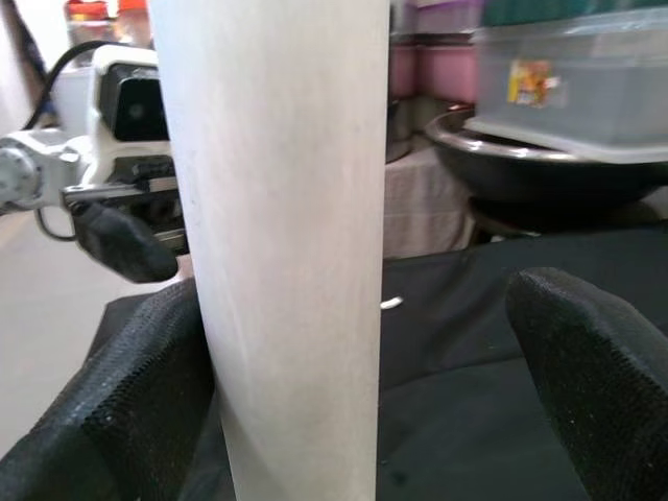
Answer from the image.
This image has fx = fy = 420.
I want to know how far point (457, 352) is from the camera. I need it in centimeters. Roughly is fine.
32 centimeters

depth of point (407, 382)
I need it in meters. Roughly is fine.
0.30 meters

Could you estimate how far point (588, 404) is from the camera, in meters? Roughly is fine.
0.07 meters

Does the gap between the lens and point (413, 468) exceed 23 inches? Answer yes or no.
no

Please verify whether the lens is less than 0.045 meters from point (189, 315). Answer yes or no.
no

